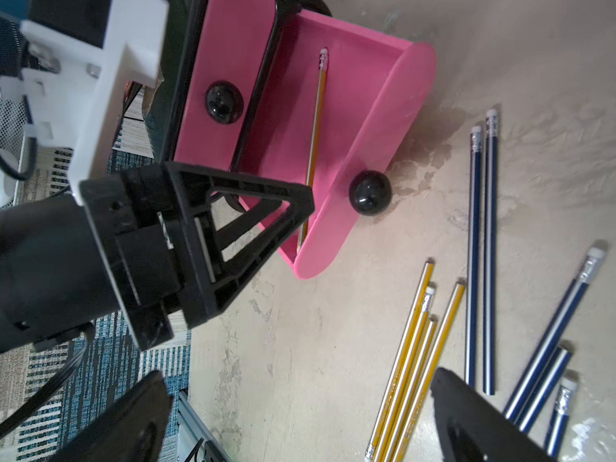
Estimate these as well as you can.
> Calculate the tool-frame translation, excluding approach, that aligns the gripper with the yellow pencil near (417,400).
Right 10.0 centimetres, then down 13.8 centimetres.
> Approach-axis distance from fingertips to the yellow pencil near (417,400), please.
8.9 centimetres.
